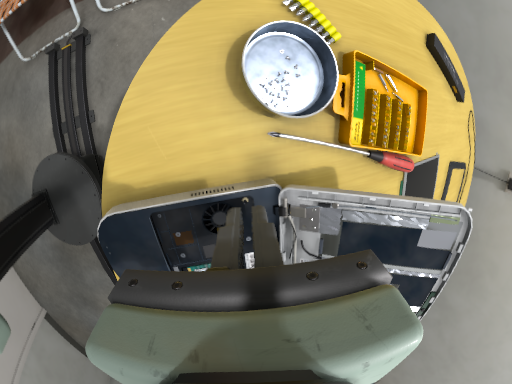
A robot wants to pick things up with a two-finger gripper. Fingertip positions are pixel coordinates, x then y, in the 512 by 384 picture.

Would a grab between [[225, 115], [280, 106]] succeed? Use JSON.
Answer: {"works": false, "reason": "finger_hits_object"}

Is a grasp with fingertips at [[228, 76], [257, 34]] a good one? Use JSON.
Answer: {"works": false, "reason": "finger_hits_object"}

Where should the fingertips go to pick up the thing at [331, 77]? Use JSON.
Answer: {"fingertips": [[302, 98], [314, 122]]}

